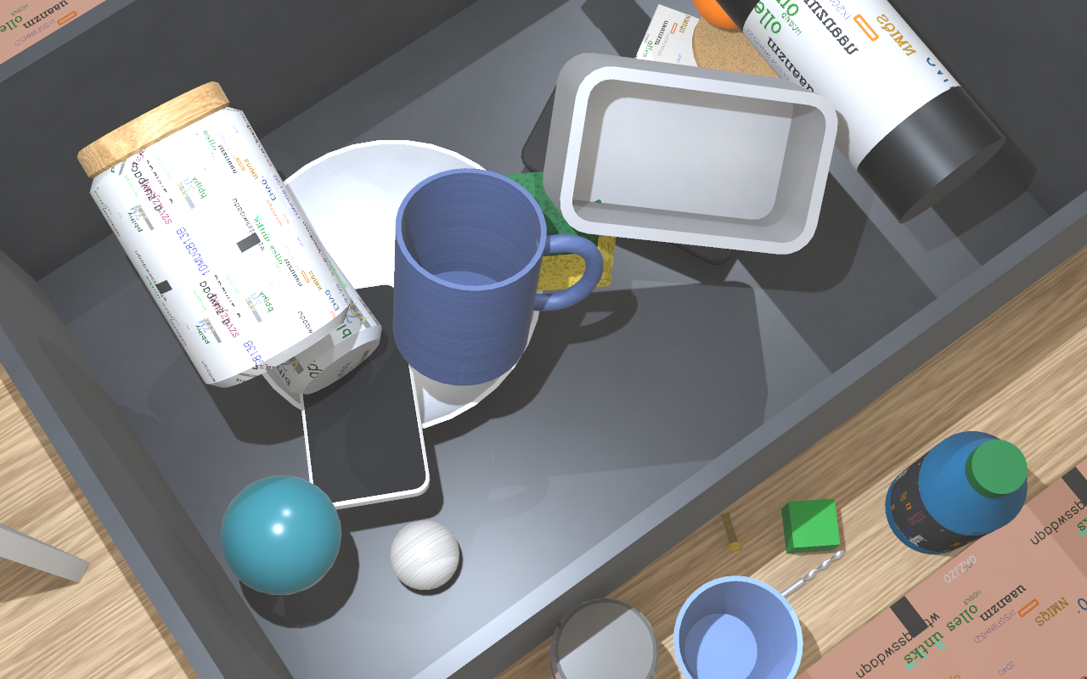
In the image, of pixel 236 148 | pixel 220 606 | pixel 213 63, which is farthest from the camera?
pixel 213 63

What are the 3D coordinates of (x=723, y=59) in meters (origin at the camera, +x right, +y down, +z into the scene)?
(0.120, -0.186, 0.928)

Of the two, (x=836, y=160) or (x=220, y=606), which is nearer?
(x=220, y=606)

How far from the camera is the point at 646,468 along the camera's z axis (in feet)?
2.953

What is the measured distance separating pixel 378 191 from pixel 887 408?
0.364 m

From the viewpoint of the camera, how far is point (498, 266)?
81.5 cm

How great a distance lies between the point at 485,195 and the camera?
0.766 meters

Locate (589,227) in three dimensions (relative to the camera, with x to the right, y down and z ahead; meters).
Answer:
(0.025, -0.062, 0.765)

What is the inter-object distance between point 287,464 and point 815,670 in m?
1.062

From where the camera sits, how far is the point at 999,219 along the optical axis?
94.6cm

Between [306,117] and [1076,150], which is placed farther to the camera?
[306,117]

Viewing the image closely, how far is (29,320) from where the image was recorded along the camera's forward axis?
0.800m

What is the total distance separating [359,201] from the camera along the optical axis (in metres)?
0.925

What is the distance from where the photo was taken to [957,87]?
31.59 inches

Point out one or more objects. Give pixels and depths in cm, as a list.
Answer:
- cup [737, 632]: 87.0 cm
- jar [215, 236]: 68.8 cm

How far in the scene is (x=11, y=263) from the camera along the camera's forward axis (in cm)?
88.1

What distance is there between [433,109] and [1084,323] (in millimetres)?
462

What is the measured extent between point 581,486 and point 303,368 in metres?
0.209
